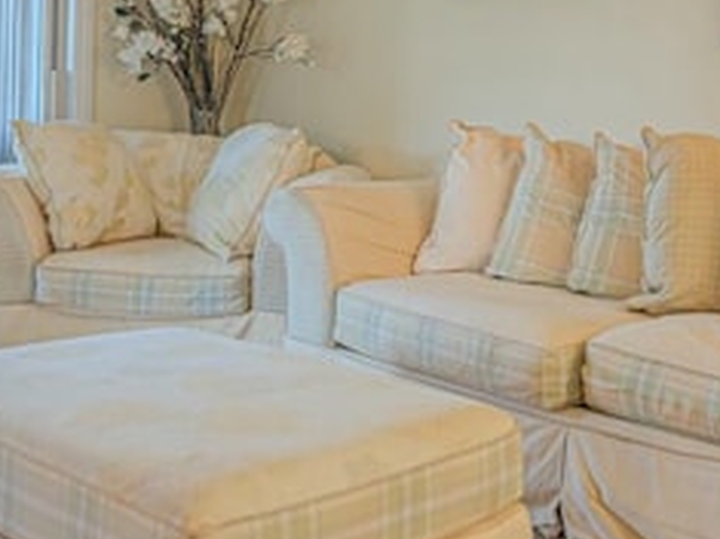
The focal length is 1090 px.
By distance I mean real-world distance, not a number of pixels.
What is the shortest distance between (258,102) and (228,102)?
0.65ft

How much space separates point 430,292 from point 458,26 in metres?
1.44

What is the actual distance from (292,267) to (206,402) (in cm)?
140

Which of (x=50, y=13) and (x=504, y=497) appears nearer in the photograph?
(x=504, y=497)

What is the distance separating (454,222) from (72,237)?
136cm

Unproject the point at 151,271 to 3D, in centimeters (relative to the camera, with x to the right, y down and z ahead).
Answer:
(-64, 0, 355)

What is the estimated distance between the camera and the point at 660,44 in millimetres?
3235

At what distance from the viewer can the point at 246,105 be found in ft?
16.0

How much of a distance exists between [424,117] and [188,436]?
2640 mm

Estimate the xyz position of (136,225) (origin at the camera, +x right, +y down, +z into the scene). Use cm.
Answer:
(-77, -16, 399)

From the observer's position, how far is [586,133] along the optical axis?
347cm

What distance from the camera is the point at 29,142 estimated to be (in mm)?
3819

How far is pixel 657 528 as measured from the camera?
7.12 feet

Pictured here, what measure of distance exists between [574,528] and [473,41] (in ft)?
6.64

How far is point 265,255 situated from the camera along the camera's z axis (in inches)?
135

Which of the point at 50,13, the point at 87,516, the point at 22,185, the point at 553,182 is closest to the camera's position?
the point at 87,516

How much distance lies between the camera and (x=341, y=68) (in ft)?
14.3

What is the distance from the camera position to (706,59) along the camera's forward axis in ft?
10.2

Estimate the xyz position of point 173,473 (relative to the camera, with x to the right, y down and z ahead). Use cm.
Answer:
(-23, 26, 144)

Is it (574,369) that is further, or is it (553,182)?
(553,182)

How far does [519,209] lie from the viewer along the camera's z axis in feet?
9.86

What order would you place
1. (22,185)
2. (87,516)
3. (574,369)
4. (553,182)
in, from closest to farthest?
(87,516)
(574,369)
(553,182)
(22,185)
